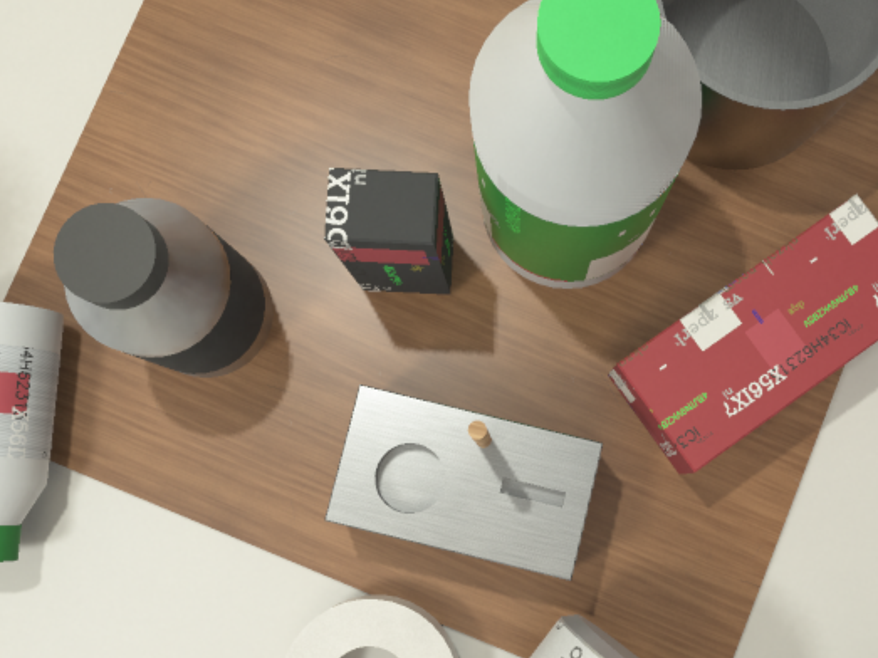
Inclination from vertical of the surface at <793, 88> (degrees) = 90
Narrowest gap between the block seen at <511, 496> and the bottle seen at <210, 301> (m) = 0.048
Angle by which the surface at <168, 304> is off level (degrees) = 61
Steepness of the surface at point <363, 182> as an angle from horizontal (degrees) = 0
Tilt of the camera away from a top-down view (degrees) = 9
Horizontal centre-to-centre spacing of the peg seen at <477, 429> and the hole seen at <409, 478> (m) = 0.029
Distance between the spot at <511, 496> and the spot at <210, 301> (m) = 0.120
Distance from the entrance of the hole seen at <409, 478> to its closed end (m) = 0.008
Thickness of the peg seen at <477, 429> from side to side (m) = 0.006
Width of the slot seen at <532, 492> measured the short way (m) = 0.005
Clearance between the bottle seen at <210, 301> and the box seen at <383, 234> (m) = 0.036
